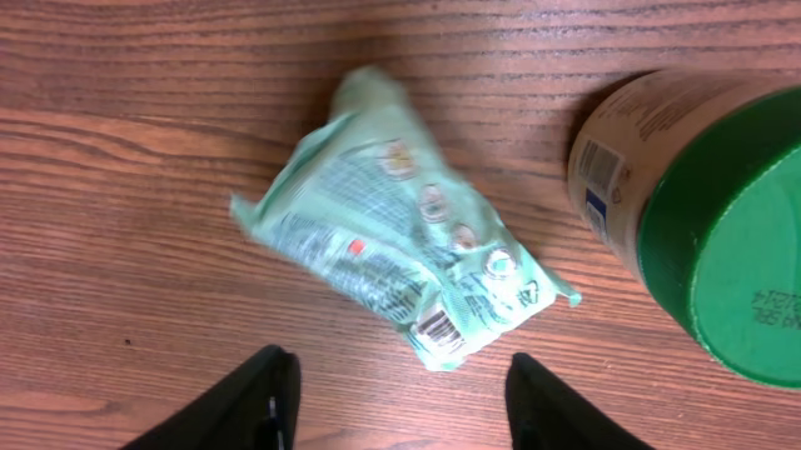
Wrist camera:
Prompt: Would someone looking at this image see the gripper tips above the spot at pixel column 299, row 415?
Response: yes

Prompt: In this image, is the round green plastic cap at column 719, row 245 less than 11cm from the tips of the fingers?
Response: yes

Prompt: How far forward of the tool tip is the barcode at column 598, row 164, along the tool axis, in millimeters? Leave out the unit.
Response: 53

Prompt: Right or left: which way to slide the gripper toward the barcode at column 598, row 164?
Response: right

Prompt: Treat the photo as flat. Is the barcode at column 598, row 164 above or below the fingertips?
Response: above

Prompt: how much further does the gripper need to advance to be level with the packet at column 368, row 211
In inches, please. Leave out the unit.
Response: 1.8

